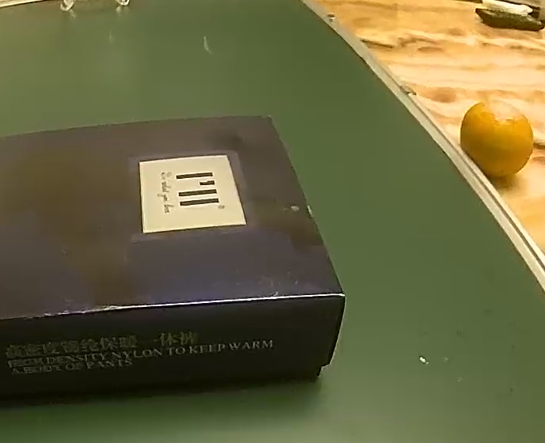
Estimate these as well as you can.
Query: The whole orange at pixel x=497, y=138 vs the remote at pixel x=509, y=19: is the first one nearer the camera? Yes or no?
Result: Yes
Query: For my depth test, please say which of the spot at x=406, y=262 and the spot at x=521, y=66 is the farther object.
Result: The spot at x=521, y=66
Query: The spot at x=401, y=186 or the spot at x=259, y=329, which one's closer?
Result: The spot at x=259, y=329
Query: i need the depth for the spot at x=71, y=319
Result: 235 mm
